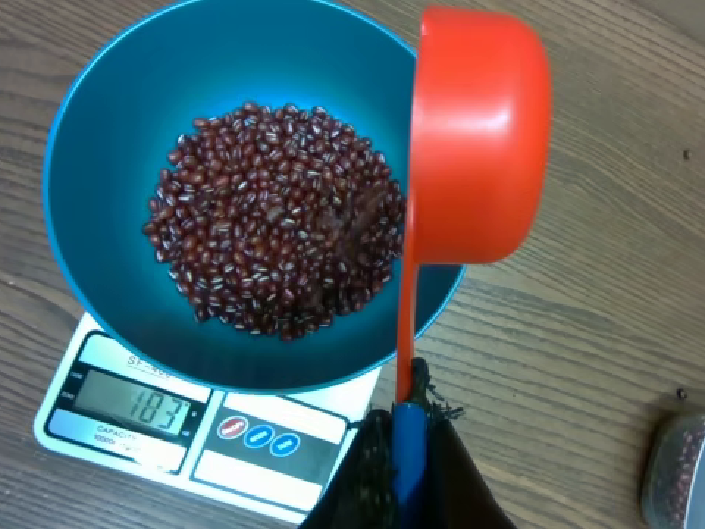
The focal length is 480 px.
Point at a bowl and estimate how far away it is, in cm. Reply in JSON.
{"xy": [216, 53], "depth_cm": 21.5}
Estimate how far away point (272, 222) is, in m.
0.233
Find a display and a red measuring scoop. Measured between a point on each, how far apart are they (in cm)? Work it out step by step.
Display: pixel (112, 397), depth ≈ 23.7 cm
Red measuring scoop: pixel (481, 108), depth ≈ 9.1 cm
Difference across the image ≈ 19.3 cm
Depth difference = 23.7 - 9.1 = 14.6 cm
Total distance = √(difference across the image² + depth difference²) = √(19.3² + 14.6²) = 24.2 cm
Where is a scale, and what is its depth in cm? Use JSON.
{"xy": [243, 448], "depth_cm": 24.9}
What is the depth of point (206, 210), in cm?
22.7
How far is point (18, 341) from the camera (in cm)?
24.7
